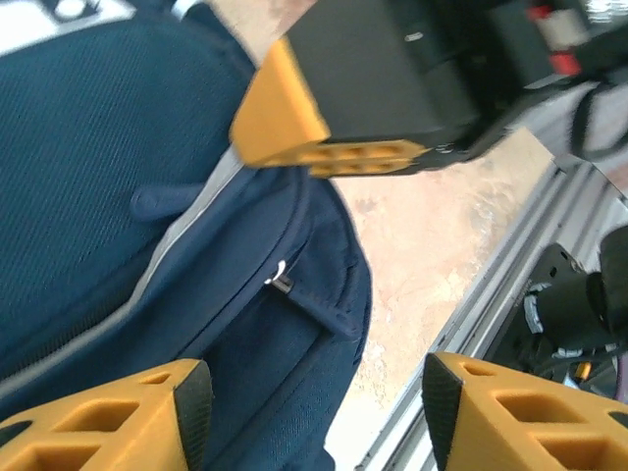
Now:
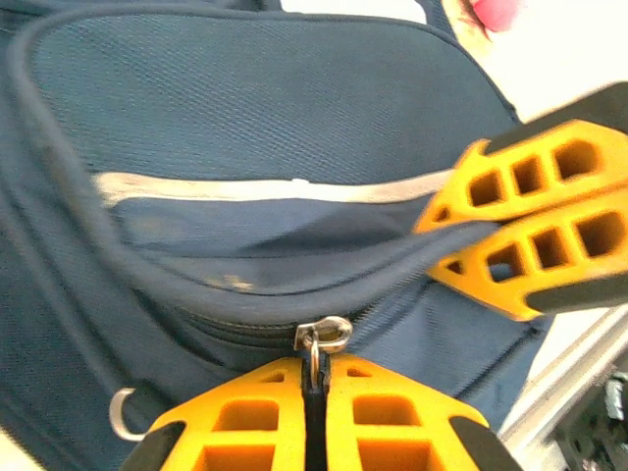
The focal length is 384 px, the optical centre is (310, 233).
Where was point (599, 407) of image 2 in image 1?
[520, 327]
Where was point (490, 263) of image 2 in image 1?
moved
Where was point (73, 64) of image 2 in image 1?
out of view
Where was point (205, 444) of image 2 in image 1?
on the gripper
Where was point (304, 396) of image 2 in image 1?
on the gripper
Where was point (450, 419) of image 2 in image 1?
on the gripper
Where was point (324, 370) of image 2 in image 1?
on the gripper
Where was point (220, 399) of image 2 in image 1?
on the gripper
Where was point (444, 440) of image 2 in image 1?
on the gripper
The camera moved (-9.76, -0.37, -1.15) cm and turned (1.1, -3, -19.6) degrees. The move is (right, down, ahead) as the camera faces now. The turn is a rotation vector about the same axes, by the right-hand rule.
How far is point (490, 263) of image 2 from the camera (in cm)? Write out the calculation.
Match in image 1: it moved, so can't triangulate
Depth by eye ≈ 11.3 cm
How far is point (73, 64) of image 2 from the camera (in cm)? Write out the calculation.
Match in image 1: out of view, so can't triangulate
Depth by eye ≈ 11.4 cm
